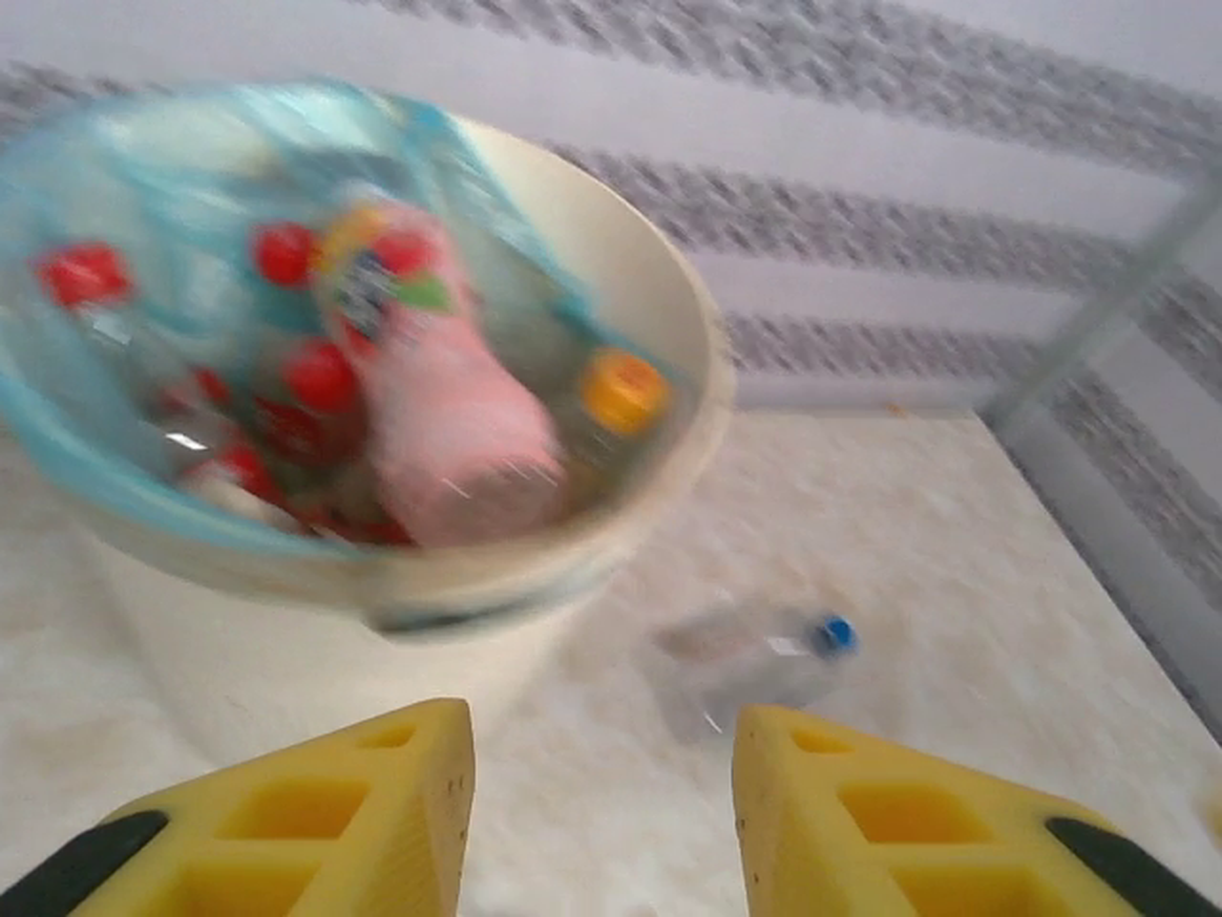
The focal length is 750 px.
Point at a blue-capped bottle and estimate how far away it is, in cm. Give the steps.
Position in the image: (722, 660)
Endpoints: (657, 693), (852, 627)
Span in pixels = √((852 − 657)² + (693 − 627)²) = 206 px
True span ≈ 16.0 cm
Distance = focal length × true span ÷ span in pixels = 750 × 16.0 ÷ 206 = 58.3 cm
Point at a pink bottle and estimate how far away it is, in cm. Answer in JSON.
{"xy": [464, 453], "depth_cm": 24.9}
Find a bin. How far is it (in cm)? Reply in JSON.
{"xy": [277, 639], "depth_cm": 23.7}
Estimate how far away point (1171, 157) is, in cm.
67.5
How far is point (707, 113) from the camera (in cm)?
52.3
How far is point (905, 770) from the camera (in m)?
0.072
